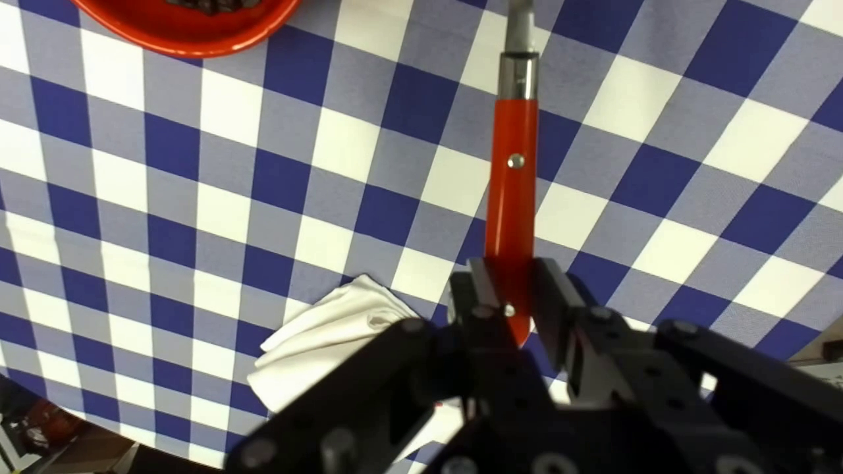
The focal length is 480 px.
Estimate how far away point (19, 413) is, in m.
1.344
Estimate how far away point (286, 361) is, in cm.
40.9
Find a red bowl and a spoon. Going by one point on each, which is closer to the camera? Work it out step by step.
Red bowl: pixel (191, 41), depth ≈ 25.8 cm
Spoon: pixel (512, 177), depth ≈ 16.0 cm
Compare the depths: 16.0 < 25.8
Answer: spoon
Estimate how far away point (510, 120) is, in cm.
15.9
